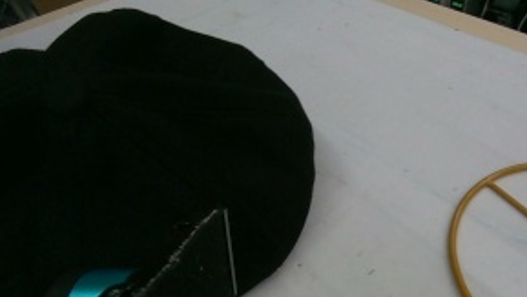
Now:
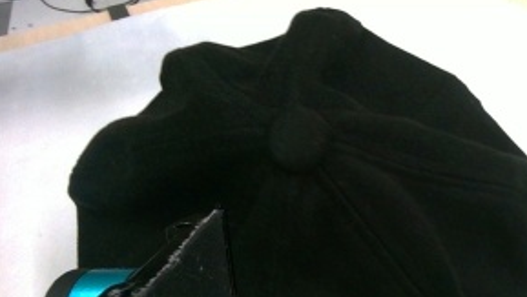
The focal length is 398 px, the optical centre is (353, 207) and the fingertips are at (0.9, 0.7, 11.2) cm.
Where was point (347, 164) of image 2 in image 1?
[111, 107]
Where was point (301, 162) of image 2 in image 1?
[69, 108]
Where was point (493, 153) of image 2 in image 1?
[247, 90]
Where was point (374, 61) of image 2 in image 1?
[170, 42]
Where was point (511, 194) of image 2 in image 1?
[267, 115]
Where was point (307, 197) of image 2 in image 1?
[85, 133]
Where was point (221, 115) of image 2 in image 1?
[8, 88]
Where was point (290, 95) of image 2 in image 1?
[60, 68]
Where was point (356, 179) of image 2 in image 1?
[120, 116]
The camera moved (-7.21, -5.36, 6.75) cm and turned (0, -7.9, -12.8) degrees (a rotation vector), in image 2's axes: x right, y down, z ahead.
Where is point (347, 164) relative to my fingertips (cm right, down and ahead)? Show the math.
In image 1: (111, 107)
Lens distortion: small
With the camera's turn undone = (111, 107) rotated by (0, 7.9, 12.8) degrees = (206, 72)
Disparity in x = 206 - 347 = -141 px
Pixels from centre = 206 - 353 = -147 px
Depth = (focal length · move right - pixels from centre · move ahead) / disparity = (398 · (-7.21) - (-147) · 6.75) / (-141) = (-2869.58 - (-992.25)) / (-141) = -1877.33 / (-141) = 13.3 cm
Right of the camera = (x - centre x) · depth / focal length = (347 - 353) · 13.3 / 398 = -0.2 cm
Down from the camera = (y - centre y) · depth / focal length = (164 - 207) · 13.3 / 398 = -1.4 cm
Offset = (right, down, depth) - fingertips = (-0.2, -1.4, 13.3) - (0.9, 0.7, 11.2) = (-1.1, -2.1, 2.1) cm
Would closing now pinch that exact spot? no
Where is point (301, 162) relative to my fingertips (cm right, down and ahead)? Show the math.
In image 1: (69, 108)
Lens distortion: small
With the camera's turn undone = (69, 108) rotated by (0, 7.9, 12.8) degrees = (170, 66)
Disparity in x = 170 - 301 = -131 px
Pixels from centre = 170 - 353 = -183 px
Depth = (focal length · move right - pixels from centre · move ahead) / disparity = (398 · (-7.21) - (-183) · 6.75) / (-131) = (-2869.58 - (-1235.25)) / (-131) = -1634.33 / (-131) = 12.5 cm
Right of the camera = (x - centre x) · depth / focal length = (301 - 353) · 12.5 / 398 = -1.6 cm
Down from the camera = (y - centre y) · depth / focal length = (162 - 207) · 12.5 / 398 = -1.4 cm
Offset = (right, down, depth) - fingertips = (-1.6, -1.4, 12.5) - (0.9, 0.7, 11.2) = (-2.5, -2.1, 1.3) cm
Would closing now pinch that exact spot? no
